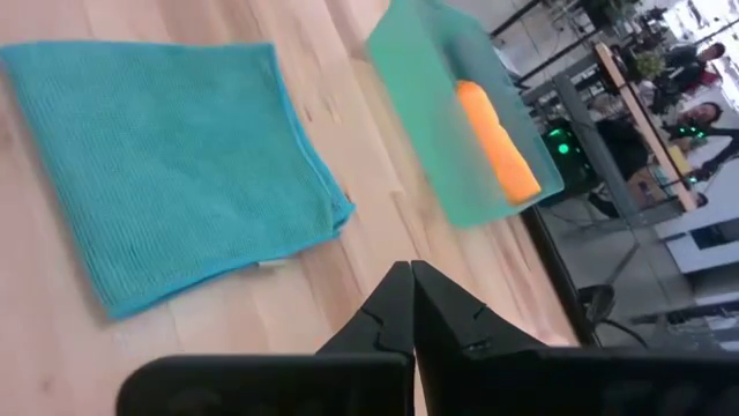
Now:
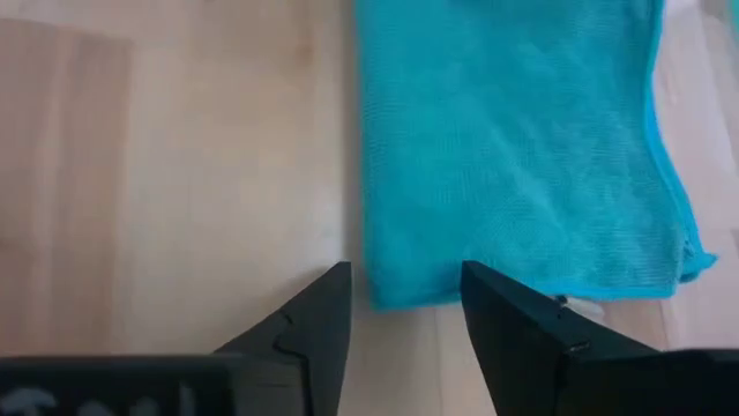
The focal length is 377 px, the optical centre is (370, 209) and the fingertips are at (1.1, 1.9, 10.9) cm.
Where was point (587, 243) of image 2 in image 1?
[267, 225]
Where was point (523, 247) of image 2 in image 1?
[216, 245]
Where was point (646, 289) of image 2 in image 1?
[314, 239]
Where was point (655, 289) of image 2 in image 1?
[319, 237]
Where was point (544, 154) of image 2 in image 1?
[219, 177]
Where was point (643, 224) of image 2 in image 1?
[306, 200]
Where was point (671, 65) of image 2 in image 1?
[331, 95]
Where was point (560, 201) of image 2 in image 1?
[241, 206]
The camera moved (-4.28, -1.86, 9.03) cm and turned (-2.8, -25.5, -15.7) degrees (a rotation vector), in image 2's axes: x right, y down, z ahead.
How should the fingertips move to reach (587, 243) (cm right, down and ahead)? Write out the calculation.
Match in image 1: (267, 225)
Lens distortion: small
Without the rotation = (267, 225) rotated by (2.8, 25.5, 15.7) degrees = (438, 201)
Parallax in x = 438 - 587 = -149 px
Pixels from centre = 438 - 370 = 68 px
Depth = (focal length * move right - pixels from centre * move ahead) / parallax = (377 * (-4.28) - 68 * 9.03) / (-149) = (-1613.56 - 614.04) / (-149) = -2227.6 / (-149) = 15.0 cm
Right of the camera = (x - centre x) * depth / focal length = (587 - 370) * 15.0 / 377 = 8.6 cm
Down from the camera = (y - centre y) * depth / focal length = (243 - 209) * 15.0 / 377 = 1.4 cm
From the fingertips = (right, down, depth) - fingertips = (8.6, 1.4, 15.0) - (1.1, 1.9, 10.9) = (7.5, -0.5, 4.1) cm
Between the fingers? no
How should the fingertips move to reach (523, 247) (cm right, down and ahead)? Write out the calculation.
Match in image 1: (216, 245)
Lens distortion: small
Without the rotation = (216, 245) rotated by (2.8, 25.5, 15.7) degrees = (389, 207)
Parallax in x = 389 - 523 = -134 px
Pixels from centre = 389 - 370 = 19 px
Depth = (focal length * move right - pixels from centre * move ahead) / parallax = (377 * (-4.28) - 19 * 9.03) / (-134) = (-1613.56 - 171.57) / (-134) = -1785.13 / (-134) = 13.3 cm
Right of the camera = (x - centre x) * depth / focal length = (523 - 370) * 13.3 / 377 = 5.4 cm
Down from the camera = (y - centre y) * depth / focal length = (247 - 209) * 13.3 / 377 = 1.3 cm
From the fingertips = (right, down, depth) - fingertips = (5.4, 1.3, 13.3) - (1.1, 1.9, 10.9) = (4.3, -0.6, 2.4) cm
Between the fingers? no
